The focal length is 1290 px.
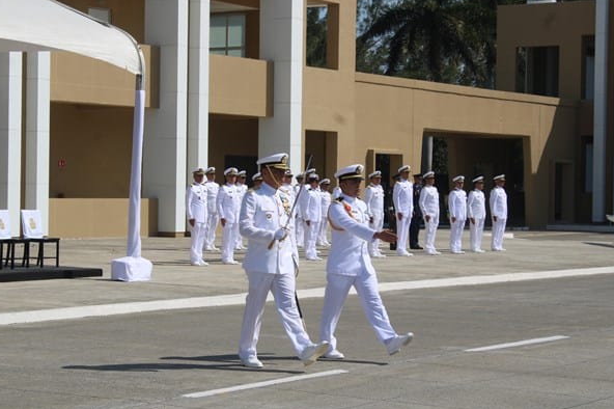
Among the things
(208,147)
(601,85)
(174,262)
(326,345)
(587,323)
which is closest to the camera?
(326,345)

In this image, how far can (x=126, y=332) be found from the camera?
14.2 metres

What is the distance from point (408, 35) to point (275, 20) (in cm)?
2016

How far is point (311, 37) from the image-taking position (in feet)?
232

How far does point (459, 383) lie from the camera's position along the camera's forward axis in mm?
10632

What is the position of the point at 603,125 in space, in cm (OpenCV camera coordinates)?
(1145, -307, 4969)

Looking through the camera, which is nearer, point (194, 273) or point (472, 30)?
point (194, 273)

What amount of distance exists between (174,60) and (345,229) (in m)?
22.6

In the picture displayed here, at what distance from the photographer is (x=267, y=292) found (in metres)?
11.5

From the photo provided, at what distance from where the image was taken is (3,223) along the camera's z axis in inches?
812

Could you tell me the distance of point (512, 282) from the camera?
22712mm

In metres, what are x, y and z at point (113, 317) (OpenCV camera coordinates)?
(-2.41, 1.40, 16.04)

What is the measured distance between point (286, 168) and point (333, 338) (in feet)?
5.46

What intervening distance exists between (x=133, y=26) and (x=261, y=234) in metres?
27.1

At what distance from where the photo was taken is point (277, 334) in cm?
1403

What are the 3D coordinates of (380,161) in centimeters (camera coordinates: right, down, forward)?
(295, -174, 5196)

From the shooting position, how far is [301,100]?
37091 millimetres

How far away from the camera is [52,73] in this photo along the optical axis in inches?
1206

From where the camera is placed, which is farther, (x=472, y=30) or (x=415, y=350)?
(x=472, y=30)

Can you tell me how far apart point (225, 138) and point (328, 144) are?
163 inches

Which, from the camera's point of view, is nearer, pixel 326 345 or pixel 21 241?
pixel 326 345

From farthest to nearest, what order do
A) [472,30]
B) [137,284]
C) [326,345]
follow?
[472,30], [137,284], [326,345]

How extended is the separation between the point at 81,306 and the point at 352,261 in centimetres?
558
